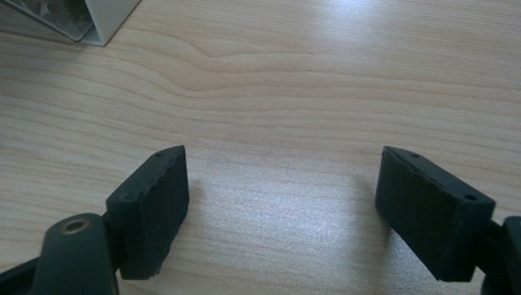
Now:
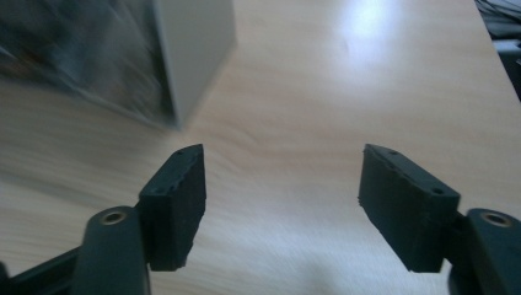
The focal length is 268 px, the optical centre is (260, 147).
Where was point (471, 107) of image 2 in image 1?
[482, 13]
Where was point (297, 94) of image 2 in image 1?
[263, 0]
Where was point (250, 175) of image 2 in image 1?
[193, 96]
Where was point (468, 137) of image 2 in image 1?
[478, 46]
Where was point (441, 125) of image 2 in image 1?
[445, 34]
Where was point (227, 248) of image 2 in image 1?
hidden
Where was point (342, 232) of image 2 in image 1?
[315, 163]
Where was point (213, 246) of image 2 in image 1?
hidden
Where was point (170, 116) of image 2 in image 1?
[83, 21]
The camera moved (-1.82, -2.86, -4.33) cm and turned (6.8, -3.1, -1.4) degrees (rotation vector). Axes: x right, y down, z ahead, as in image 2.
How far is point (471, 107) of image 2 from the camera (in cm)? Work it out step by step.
In image 1: (482, 13)
Lens distortion: small
Corrected for the turn = (482, 13) rotated by (-6.8, 3.1, 1.4) degrees = (498, 51)
Parallax in y = 51 - 107 = -56 px
Pixels from centre = 51 - 147 = -96 px
Depth = (focal length × move down - pixels from centre × move ahead) / parallax = (268 × (-2.86) - (-96) × (-4.33)) / (-56) = (-766.48 - 415.68) / (-56) = -1182.16 / (-56) = 21.1 cm
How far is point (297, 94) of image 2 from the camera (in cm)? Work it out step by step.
In image 1: (263, 0)
Lens distortion: small
Corrected for the turn = (263, 0) rotated by (-6.8, 3.1, 1.4) degrees = (280, 39)
Parallax in y = 39 - 94 = -55 px
Pixels from centre = 39 - 147 = -108 px
Depth = (focal length × move down - pixels from centre × move ahead) / parallax = (268 × (-2.86) - (-108) × (-4.33)) / (-55) = (-766.48 - 467.64) / (-55) = -1234.12 / (-55) = 22.4 cm
